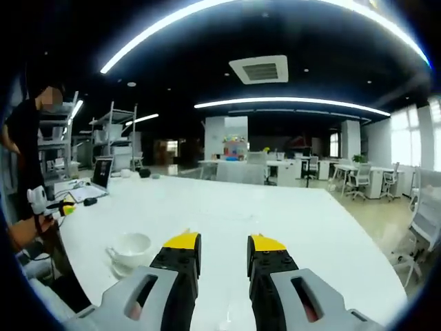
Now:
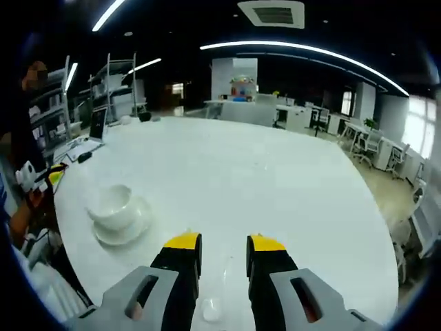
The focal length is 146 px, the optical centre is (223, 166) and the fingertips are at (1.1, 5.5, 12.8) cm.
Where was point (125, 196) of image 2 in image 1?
[144, 242]
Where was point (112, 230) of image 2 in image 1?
[131, 268]
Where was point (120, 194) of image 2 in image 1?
[138, 241]
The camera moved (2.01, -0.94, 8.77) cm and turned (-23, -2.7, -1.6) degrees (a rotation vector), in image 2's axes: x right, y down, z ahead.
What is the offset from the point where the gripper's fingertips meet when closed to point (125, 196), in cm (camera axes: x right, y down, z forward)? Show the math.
In image 1: (144, 242)
Lens distortion: noticeable, but triangulation still works here
With the camera's turn undone = (144, 242) rotated by (23, 2.7, 1.6) degrees = (159, 175)
Parallax in x = 159 − 125 = 34 px
Pixels from centre = 159 − 223 = -64 px
Depth = (focal length × move right − pixels from centre × move ahead) ÷ parallax = (146 × 2.01 − (-64) × 8.77) ÷ 34 = (293.46 − (-561.28)) ÷ 34 = 854.74 ÷ 34 = 25.1 cm
Right of the camera ≈ -20.7 cm
Down from the camera ≈ 6.2 cm
Offset = (right, down, depth) − fingertips = (-20.7, 6.2, 25.1) − (1.1, 5.5, 12.8) = (-21.8, 0.7, 12.3) cm
Between the fingers? no
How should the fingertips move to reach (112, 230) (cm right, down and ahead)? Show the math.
In image 1: (131, 268)
Lens distortion: too large to triangulate
Estimated depth ≈ 20.1 cm
Right of the camera ≈ -21.6 cm
Down from the camera ≈ 12.4 cm
Offset = (right, down, depth) − fingertips = (-21.6, 12.4, 20.1) − (1.1, 5.5, 12.8) = (-22.7, 6.9, 7.3) cm
Between the fingers? no
